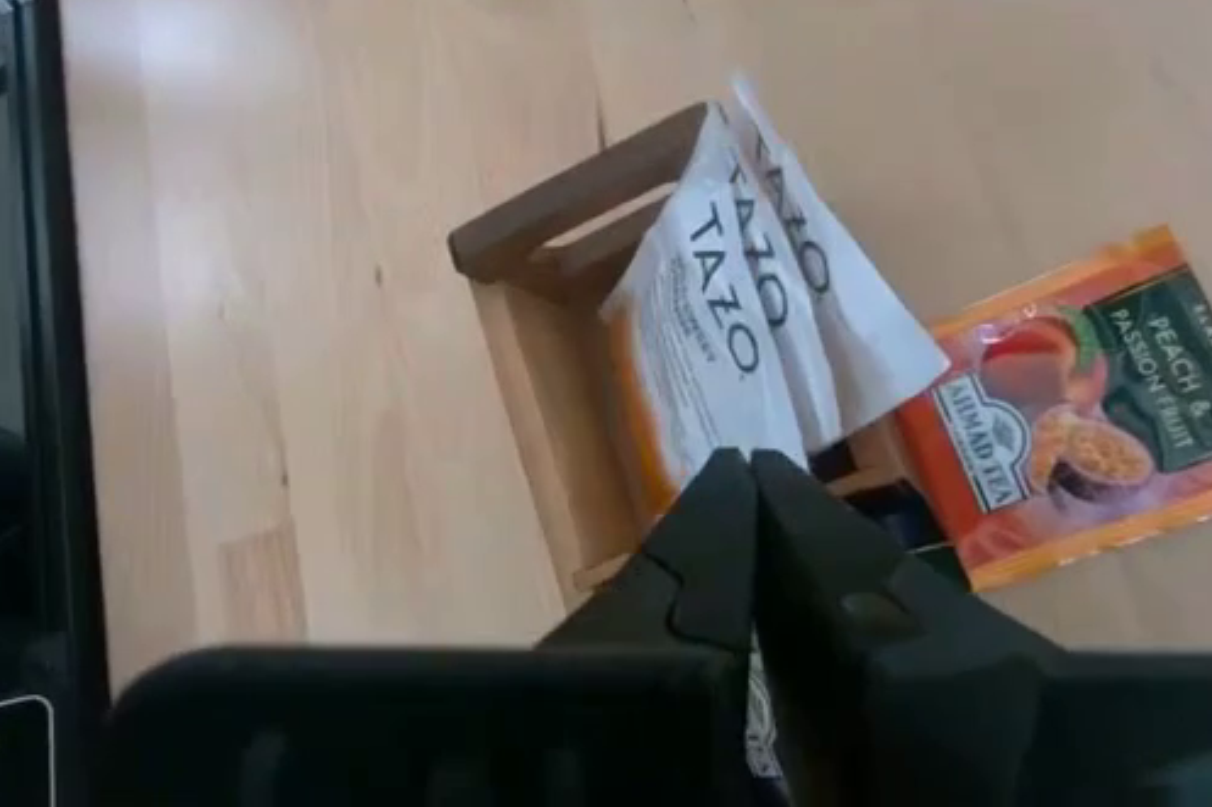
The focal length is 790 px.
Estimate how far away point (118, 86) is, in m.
0.326
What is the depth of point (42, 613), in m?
0.281
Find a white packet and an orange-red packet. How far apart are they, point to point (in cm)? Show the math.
White packet: pixel (888, 359), depth ~ 13.5 cm
Orange-red packet: pixel (1088, 432), depth ~ 18.4 cm
Gap in the image plane ~ 6.3 cm
Depth gap = 18.4 - 13.5 = 4.9 cm
Straight-line distance = sqrt(gap in the image plane**2 + depth gap**2) = sqrt(6.3**2 + 4.9**2) = 8.0 cm
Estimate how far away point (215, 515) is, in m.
0.275
